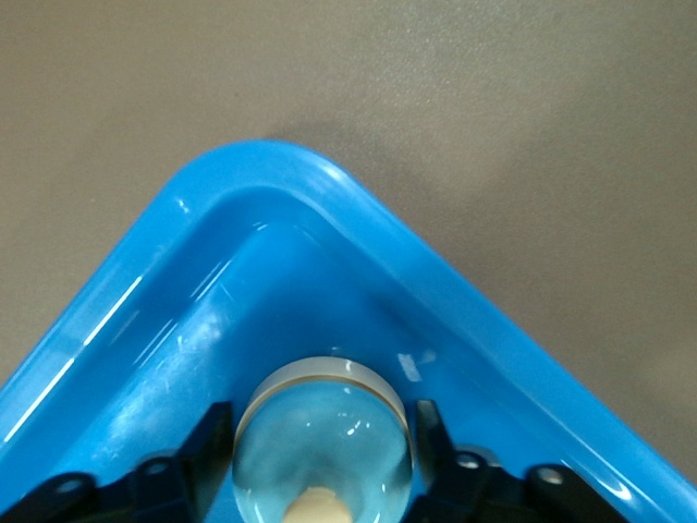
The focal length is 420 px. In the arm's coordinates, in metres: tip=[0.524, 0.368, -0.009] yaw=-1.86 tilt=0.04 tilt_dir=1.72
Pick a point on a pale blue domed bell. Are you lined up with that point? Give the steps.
Pale blue domed bell: pixel (323, 440)
Going straight down, the gripper lands at: (323, 416)
Offset right in the image: about 0.004 m
Offset up in the image: about 0.014 m, after correcting for the viewing angle (in raw pixels, the point is below the landing spot)
Image right, in the arm's axes = (cos(yaw), sin(yaw)) = (cos(-1.86), sin(-1.86)) = (-0.285, -0.958)
Image up, in the arm's axes = (-sin(yaw), cos(yaw)) = (0.958, -0.285)
Move = offset right * image right + offset up * image up = 0.004 * (-0.285, -0.958) + 0.014 * (0.958, -0.285) = (0.012, -0.008) m
Goal = tip + move = (0.524, 0.368) + (0.012, -0.008) = (0.536, 0.360) m
Distance to move = sqrt(0.012^2 + (-0.008)^2) = 0.014 m
Lined up (within 0.02 m)? 0.014 < 0.02, so yes
